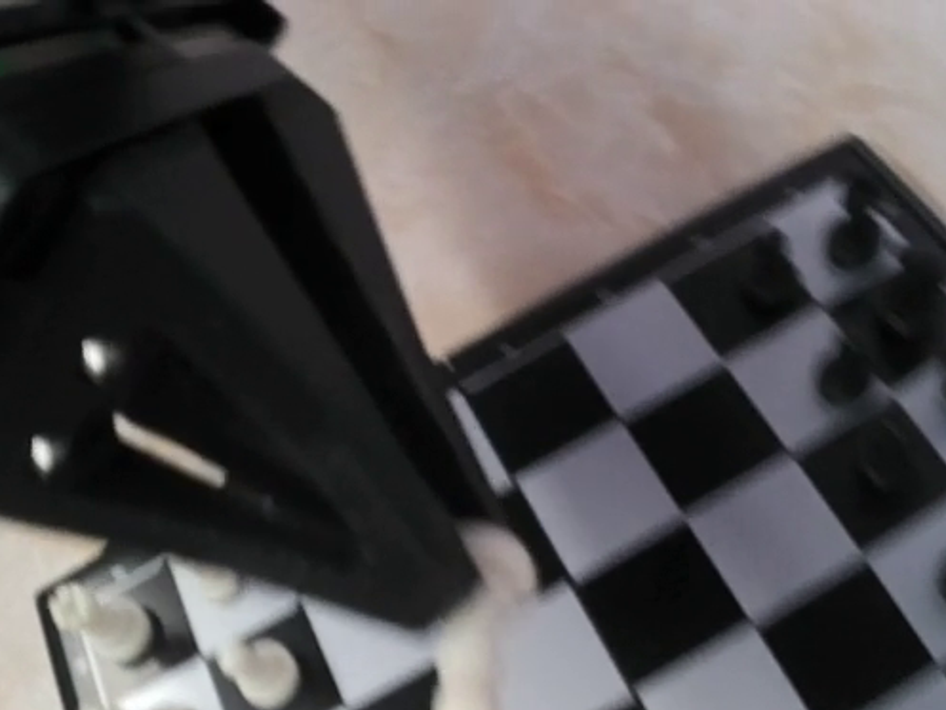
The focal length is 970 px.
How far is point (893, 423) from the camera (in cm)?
23.6
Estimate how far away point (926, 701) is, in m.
0.208
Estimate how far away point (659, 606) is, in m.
0.230
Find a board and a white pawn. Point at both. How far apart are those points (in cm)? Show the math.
Board: pixel (827, 655), depth: about 21.7 cm
White pawn: pixel (263, 670), depth: about 23.2 cm
Gap in the image plane: about 13.4 cm
Depth gap = 23.2 - 21.7 = 1.5 cm
Distance = sqrt(gap in the image plane^2 + depth gap^2) = sqrt(13.4^2 + 1.5^2) = 13.5 cm
